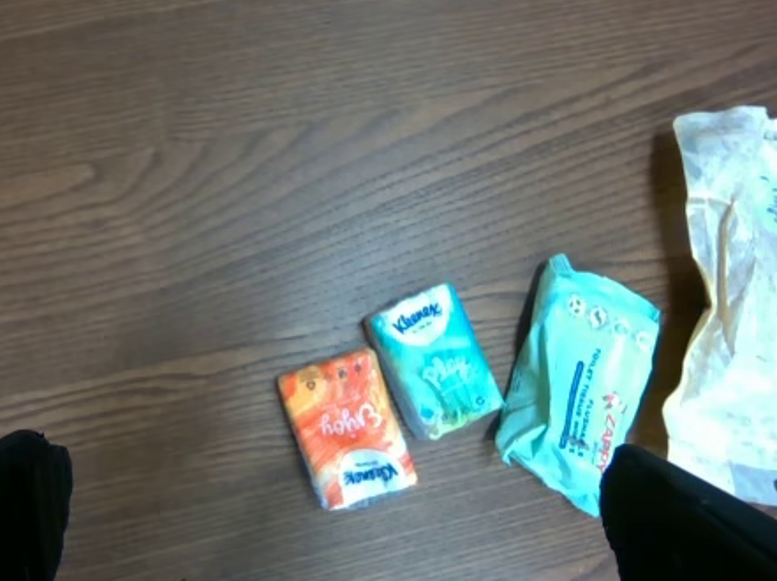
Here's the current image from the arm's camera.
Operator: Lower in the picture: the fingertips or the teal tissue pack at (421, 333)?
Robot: the fingertips
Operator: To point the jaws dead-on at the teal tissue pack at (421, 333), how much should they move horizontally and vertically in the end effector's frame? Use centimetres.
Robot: 4.7cm to the right / 9.3cm down
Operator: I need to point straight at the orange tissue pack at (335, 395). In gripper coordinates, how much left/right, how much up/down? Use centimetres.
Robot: 0.2cm to the right / 11.6cm down
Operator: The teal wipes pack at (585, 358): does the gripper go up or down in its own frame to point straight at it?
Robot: down
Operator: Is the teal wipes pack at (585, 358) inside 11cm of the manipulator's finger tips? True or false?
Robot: false
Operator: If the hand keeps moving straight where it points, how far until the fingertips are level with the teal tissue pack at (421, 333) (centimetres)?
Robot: 18.5cm
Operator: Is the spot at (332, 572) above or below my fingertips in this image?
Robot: below
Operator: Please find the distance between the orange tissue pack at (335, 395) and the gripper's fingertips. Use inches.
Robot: 7.9in
